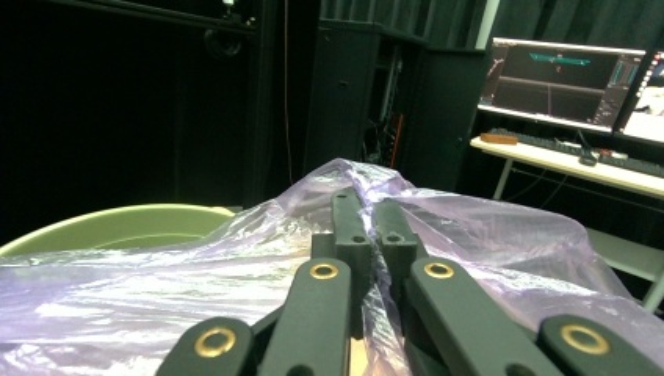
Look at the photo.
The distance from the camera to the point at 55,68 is 1.13m.
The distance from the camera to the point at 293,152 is 1.78m.
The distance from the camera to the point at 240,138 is 1.70m.
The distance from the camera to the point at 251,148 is 1.69m.
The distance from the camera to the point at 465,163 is 1.72m.
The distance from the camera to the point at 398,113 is 2.12m.
